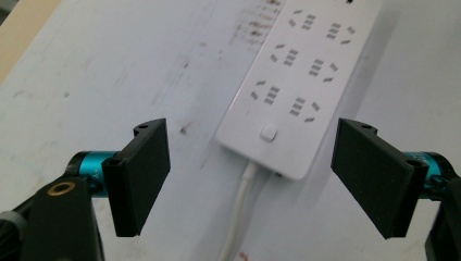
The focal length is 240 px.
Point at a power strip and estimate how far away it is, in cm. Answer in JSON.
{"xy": [277, 117], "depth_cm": 21.2}
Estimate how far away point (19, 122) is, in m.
0.278
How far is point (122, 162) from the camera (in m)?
0.073
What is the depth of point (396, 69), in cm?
23.8
